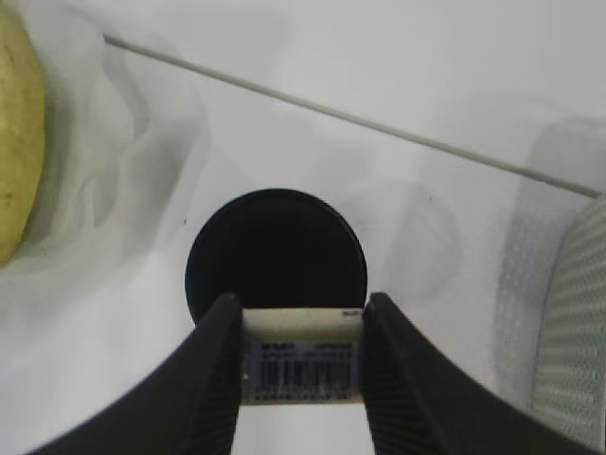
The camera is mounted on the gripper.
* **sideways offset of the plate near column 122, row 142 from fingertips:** Left by 11.2cm
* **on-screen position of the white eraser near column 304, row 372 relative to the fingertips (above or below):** Below
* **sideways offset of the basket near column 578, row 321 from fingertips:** Right by 15.1cm
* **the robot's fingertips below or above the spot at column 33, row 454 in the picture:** Above
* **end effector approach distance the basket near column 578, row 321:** 10.1cm
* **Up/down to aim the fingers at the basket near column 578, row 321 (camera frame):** Down
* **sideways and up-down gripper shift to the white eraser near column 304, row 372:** Right by 0.1cm, then down by 0.9cm
